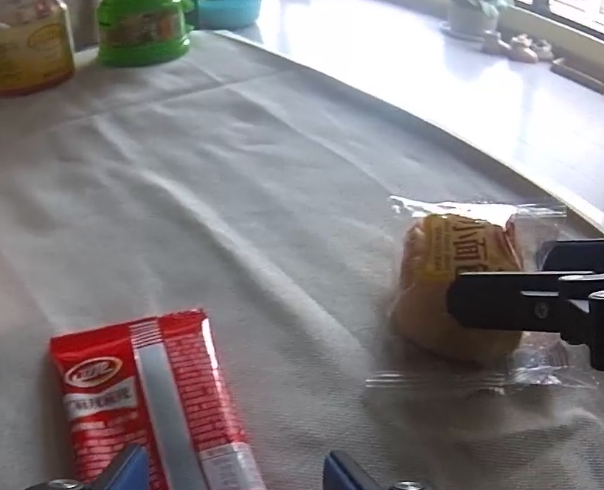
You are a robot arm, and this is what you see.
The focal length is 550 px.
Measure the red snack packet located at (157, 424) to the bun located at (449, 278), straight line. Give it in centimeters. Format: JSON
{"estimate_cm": 11.6}

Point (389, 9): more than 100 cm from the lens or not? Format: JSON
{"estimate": true}

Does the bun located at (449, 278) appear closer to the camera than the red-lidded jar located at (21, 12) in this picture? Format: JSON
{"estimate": true}

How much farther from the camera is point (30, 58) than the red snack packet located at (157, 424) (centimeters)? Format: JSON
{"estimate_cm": 23.4}

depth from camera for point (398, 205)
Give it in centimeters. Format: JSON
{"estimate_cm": 28.6}

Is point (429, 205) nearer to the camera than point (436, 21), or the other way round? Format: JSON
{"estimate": "point (429, 205)"}

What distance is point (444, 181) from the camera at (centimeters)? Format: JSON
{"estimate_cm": 31.9}

